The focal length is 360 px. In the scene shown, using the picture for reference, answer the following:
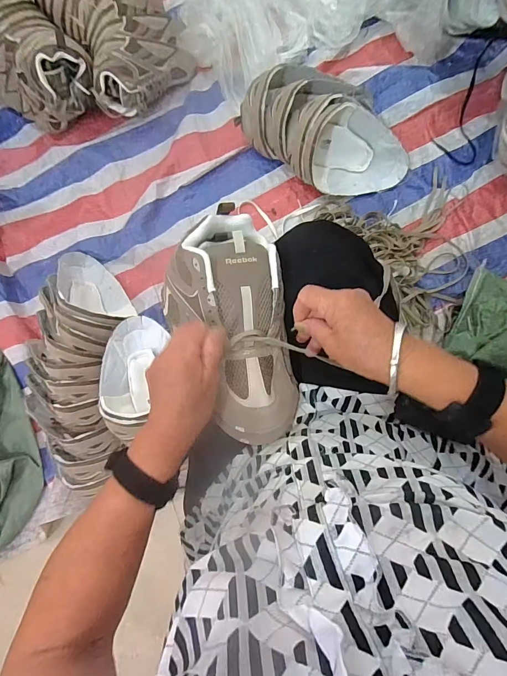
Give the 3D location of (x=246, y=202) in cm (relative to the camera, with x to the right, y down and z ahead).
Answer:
(-1.8, -32.4, 85.5)

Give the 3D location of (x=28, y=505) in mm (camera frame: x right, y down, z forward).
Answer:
(-531, 396, 846)

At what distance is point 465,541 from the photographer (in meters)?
0.22

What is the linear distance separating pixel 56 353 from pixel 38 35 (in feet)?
2.14

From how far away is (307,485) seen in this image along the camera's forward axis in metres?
0.29

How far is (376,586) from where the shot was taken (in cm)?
20.4

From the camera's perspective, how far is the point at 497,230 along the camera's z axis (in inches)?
30.60

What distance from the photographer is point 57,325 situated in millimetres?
727

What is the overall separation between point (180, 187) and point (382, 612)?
0.89 meters

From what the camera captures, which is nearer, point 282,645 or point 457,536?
point 282,645

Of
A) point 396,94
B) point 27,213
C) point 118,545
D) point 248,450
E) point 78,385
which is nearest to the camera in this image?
point 118,545

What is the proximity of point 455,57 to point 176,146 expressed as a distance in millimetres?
668

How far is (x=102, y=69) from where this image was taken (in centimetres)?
78.5

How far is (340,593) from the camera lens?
207mm

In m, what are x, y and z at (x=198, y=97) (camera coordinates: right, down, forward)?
(-0.137, -0.607, 0.904)

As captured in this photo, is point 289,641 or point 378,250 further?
point 378,250

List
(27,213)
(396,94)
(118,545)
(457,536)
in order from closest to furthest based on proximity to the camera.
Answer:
(457,536)
(118,545)
(396,94)
(27,213)

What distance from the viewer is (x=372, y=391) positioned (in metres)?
0.39

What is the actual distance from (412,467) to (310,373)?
0.17m

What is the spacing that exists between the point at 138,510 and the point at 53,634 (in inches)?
3.81

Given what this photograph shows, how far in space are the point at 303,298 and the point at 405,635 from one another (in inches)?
10.20

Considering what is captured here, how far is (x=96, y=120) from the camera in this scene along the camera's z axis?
0.94 m

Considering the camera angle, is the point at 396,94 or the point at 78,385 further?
the point at 396,94
